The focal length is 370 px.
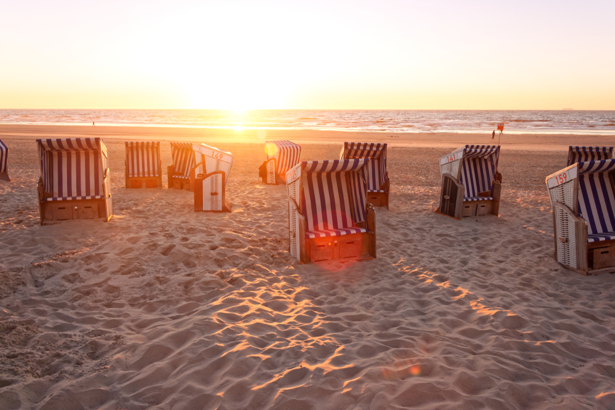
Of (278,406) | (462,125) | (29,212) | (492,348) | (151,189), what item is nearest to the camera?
(278,406)

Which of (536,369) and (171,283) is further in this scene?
(171,283)

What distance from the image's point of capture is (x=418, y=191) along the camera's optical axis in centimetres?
1096

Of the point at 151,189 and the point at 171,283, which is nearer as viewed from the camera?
the point at 171,283

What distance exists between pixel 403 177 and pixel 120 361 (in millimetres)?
11346

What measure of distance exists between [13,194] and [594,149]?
1385cm

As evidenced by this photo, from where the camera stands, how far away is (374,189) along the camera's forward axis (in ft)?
29.1

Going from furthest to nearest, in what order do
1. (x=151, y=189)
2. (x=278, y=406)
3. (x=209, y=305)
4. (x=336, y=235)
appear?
(x=151, y=189), (x=336, y=235), (x=209, y=305), (x=278, y=406)

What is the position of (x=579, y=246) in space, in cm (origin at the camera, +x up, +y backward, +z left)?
(-58, -516, -381)

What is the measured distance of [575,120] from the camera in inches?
2280

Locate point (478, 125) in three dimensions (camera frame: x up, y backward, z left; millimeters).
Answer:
(11068, -51062, -23711)

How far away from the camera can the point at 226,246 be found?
20.1 ft

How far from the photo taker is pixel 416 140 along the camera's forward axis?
89.8ft

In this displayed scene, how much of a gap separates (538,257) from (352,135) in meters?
26.7

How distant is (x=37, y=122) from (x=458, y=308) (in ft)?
196

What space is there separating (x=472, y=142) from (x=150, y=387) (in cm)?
2553

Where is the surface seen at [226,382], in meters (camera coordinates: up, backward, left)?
(-1.45, -3.01, 0.66)

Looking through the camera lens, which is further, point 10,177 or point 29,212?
point 10,177

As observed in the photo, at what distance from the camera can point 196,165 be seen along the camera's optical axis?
837 cm

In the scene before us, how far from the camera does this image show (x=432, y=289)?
15.7 feet

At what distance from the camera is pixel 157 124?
48.0 m

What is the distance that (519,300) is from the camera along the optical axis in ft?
14.8

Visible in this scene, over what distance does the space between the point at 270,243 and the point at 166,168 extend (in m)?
9.26
